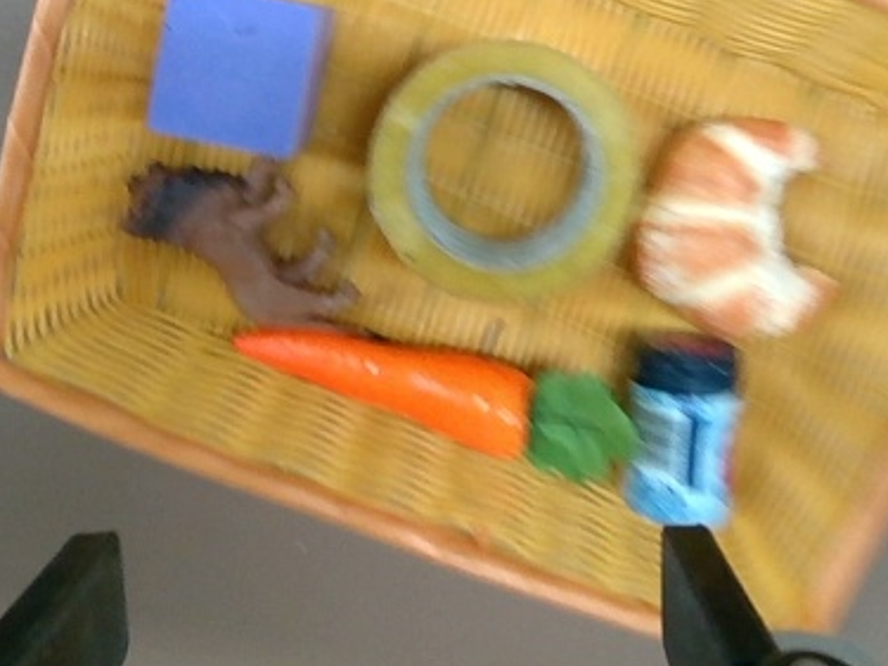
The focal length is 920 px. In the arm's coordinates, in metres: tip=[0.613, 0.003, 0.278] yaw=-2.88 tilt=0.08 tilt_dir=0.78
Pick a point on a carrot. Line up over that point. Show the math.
Carrot: pixel (462, 394)
Where the gripper would land: (461, 265)
Gap right in the image: about 0.000 m
Gap up in the image: about -0.063 m
Image right, in the arm's axes = (cos(yaw), sin(yaw)) = (cos(-2.88), sin(-2.88)) = (-0.966, -0.259)
Image up, in the arm's axes = (-sin(yaw), cos(yaw)) = (0.259, -0.966)
Move = gap right * image right + gap up * image up = 0.000 * (-0.966, -0.259) + (-0.063) * (0.259, -0.966) = (-0.016, 0.061) m
Goal = tip + move = (0.613, 0.003) + (-0.016, 0.061) = (0.597, 0.064) m
Distance to move = sqrt((-0.016)^2 + 0.061^2) = 0.063 m
Lined up before the move (within 0.02 m)? 0.063 >= 0.02, so no
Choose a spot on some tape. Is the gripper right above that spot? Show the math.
Tape: pixel (474, 264)
Where the gripper would land: (461, 265)
Gap right in the image: about 0.006 m
Gap up in the image: about 0.000 m
Image right, in the arm's axes = (cos(yaw), sin(yaw)) = (cos(-2.88), sin(-2.88)) = (-0.966, -0.259)
Image up, in the arm's axes = (-sin(yaw), cos(yaw)) = (0.259, -0.966)
Move = gap right * image right + gap up * image up = 0.006 * (-0.966, -0.259) + 0.000 * (0.259, -0.966) = (-0.006, -0.002) m
Goal = tip + move = (0.613, 0.003) + (-0.006, -0.002) = (0.607, 0.001) m
Distance to move = sqrt((-0.006)^2 + (-0.002)^2) = 0.006 m
Lined up (within 0.02 m)? 0.006 < 0.02, so yes
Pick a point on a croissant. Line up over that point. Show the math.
Croissant: pixel (711, 257)
Where the gripper would land: (461, 265)
Gap right in the image: about 0.106 m
Gap up in the image: about 0.004 m
Image right, in the arm's axes = (cos(yaw), sin(yaw)) = (cos(-2.88), sin(-2.88)) = (-0.966, -0.259)
Image up, in the arm's axes = (-sin(yaw), cos(yaw)) = (0.259, -0.966)
Move = gap right * image right + gap up * image up = 0.106 * (-0.966, -0.259) + 0.004 * (0.259, -0.966) = (-0.101, -0.031) m
Goal = tip + move = (0.613, 0.003) + (-0.101, -0.031) = (0.512, -0.028) m
Distance to move = sqrt((-0.101)^2 + (-0.031)^2) = 0.106 m
Lined up before the move (within 0.02 m)? 0.106 >= 0.02, so no
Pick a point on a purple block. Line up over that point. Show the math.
Purple block: pixel (242, 55)
Where the gripper would land: (461, 265)
Gap right in the image: about -0.084 m
Gap up in the image: about 0.088 m
Image right, in the arm's axes = (cos(yaw), sin(yaw)) = (cos(-2.88), sin(-2.88)) = (-0.966, -0.259)
Image up, in the arm's axes = (-sin(yaw), cos(yaw)) = (0.259, -0.966)
Move = gap right * image right + gap up * image up = -0.084 * (-0.966, -0.259) + 0.088 * (0.259, -0.966) = (0.104, -0.063) m
Goal = tip + move = (0.613, 0.003) + (0.104, -0.063) = (0.717, -0.060) m
Distance to move = sqrt(0.104^2 + (-0.063)^2) = 0.122 m
Lined up before the move (within 0.02 m)? 0.122 >= 0.02, so no
